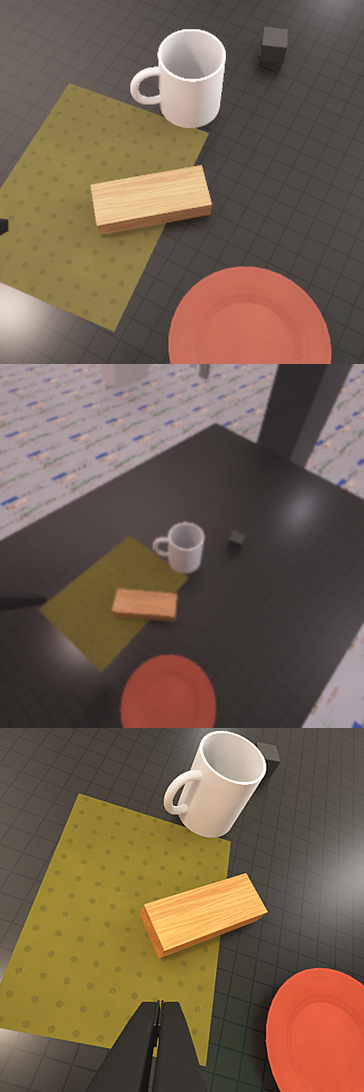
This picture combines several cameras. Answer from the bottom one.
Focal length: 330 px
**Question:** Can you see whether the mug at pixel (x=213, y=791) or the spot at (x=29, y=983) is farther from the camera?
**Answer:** The mug at pixel (x=213, y=791)

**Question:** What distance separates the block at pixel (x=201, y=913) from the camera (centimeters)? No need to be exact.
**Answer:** Approximately 35 cm

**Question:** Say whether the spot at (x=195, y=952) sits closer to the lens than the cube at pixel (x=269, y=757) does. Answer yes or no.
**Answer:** Yes

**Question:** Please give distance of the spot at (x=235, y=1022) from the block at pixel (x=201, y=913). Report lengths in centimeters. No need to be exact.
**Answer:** Approximately 12 cm

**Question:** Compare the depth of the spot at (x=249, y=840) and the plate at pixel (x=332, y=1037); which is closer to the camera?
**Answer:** The plate at pixel (x=332, y=1037)

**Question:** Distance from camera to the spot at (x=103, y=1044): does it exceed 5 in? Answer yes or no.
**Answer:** Yes

